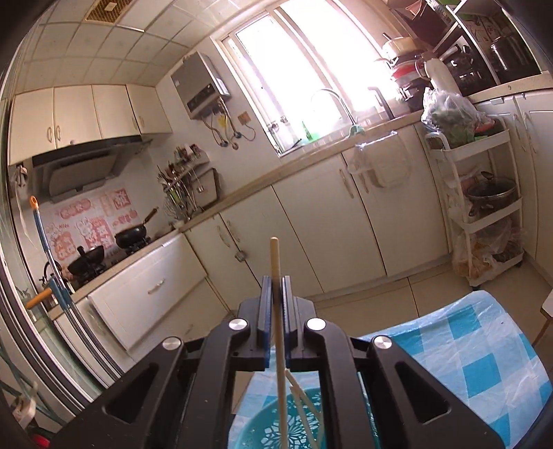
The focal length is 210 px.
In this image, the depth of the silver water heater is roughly 128.0 cm.
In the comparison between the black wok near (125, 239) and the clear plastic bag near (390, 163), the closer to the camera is the clear plastic bag.
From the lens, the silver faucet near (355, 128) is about 83.9 cm away.
